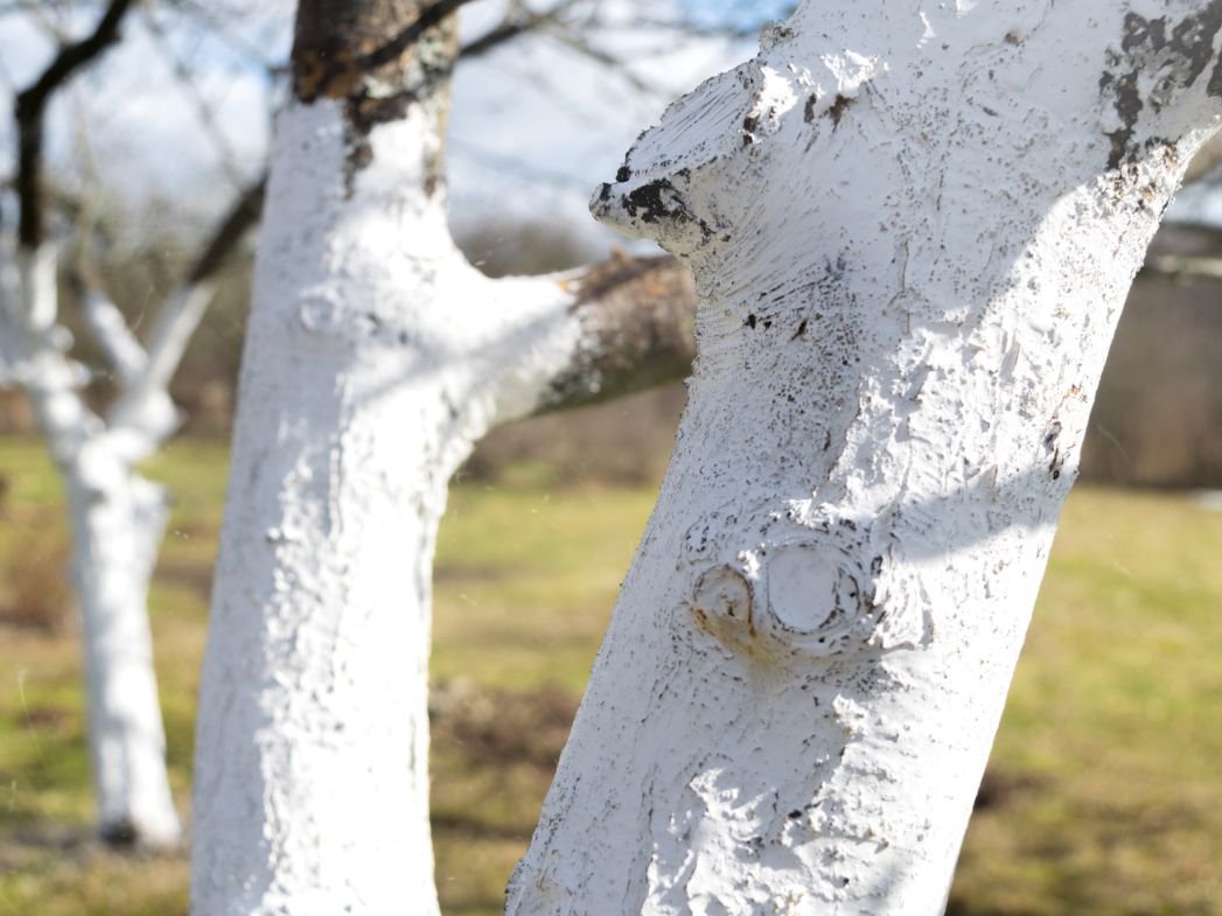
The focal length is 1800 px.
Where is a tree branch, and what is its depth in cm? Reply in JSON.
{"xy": [183, 320], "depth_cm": 317.6}
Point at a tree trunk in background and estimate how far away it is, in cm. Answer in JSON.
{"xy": [119, 645], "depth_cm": 311.1}
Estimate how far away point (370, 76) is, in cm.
175.4
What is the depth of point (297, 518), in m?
1.694
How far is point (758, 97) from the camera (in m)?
1.461
